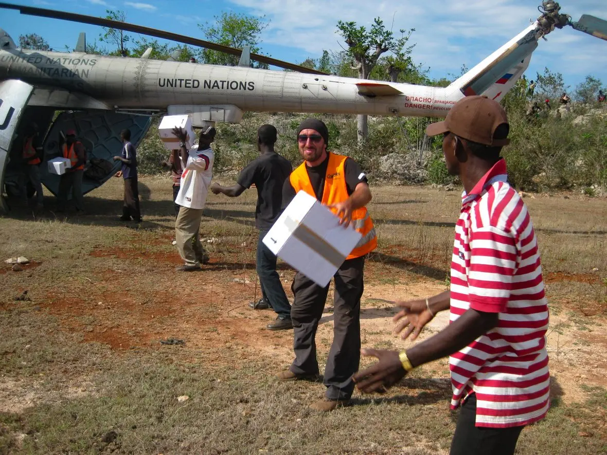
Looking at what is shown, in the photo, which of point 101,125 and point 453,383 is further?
point 101,125

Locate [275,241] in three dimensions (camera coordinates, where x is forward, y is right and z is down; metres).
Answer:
(2.88, -0.14, 0.07)

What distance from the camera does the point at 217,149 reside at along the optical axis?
21500 millimetres

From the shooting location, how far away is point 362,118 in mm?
22578

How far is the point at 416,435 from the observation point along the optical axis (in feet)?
11.4

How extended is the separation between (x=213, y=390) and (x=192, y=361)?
62 cm

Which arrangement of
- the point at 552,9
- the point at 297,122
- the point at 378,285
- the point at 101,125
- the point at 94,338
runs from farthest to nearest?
the point at 297,122
the point at 101,125
the point at 552,9
the point at 378,285
the point at 94,338

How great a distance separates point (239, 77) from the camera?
11.5 m

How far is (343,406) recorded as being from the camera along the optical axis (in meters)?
3.79

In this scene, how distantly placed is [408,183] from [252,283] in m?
14.4

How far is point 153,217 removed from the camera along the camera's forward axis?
11508mm

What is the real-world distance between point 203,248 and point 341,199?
4777mm

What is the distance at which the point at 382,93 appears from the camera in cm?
1098

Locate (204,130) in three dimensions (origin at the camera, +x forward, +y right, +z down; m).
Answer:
(7.68, -1.36, -1.33)

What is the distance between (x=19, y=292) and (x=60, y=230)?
3.68 meters

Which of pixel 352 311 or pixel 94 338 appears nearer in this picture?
pixel 352 311

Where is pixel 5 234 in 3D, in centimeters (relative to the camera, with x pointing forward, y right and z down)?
(918, -489, 11)

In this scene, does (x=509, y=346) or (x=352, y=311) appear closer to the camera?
(x=509, y=346)

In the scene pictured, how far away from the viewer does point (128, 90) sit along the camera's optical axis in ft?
39.9

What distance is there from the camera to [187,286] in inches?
265

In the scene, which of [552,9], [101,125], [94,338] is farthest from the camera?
[101,125]

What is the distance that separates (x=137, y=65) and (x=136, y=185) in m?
3.19

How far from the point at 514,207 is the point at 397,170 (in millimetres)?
19694
